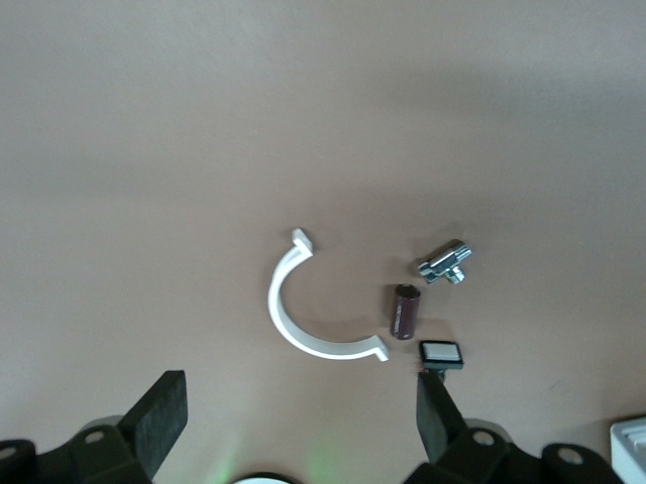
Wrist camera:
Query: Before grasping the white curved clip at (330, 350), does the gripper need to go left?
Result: no
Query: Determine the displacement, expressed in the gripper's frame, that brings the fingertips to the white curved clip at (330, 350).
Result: right by 15 mm, down by 97 mm, forward by 320 mm
